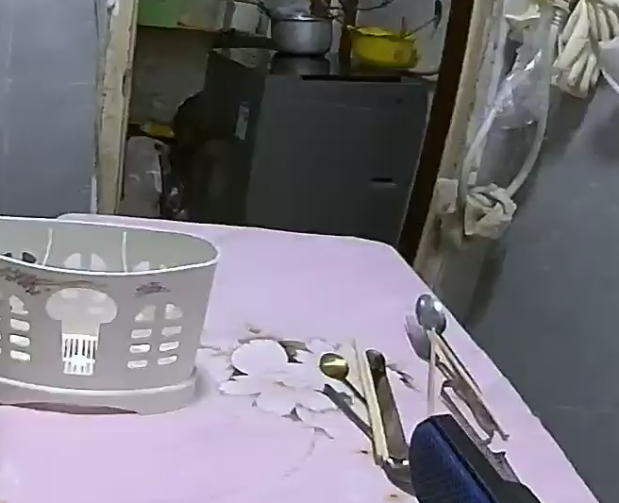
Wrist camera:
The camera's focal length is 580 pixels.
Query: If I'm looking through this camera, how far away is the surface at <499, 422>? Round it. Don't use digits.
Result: fifty-one centimetres
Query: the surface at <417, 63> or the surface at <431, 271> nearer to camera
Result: the surface at <431, 271>
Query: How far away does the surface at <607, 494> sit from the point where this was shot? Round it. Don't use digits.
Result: eighty-eight centimetres
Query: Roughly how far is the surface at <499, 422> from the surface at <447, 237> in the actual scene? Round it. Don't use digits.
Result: seventy-one centimetres
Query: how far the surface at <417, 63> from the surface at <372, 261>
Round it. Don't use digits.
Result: one hundred five centimetres
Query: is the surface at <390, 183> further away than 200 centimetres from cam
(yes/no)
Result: no
